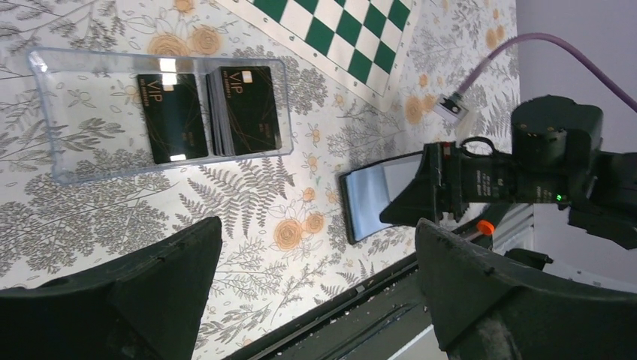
Query: how far r the fingers from the dark credit card at (167,89)
Answer in centimetres. Round it. Digits only.
Result: 25
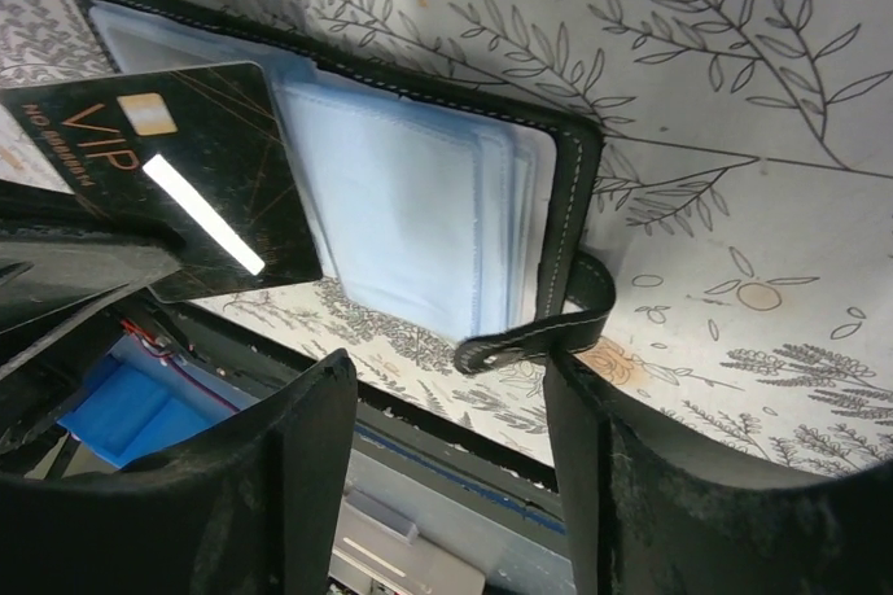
Query: how far r the fingers from the dark card at (150,138)
Answer in centimetres. Round it. Digits only.
Result: 9
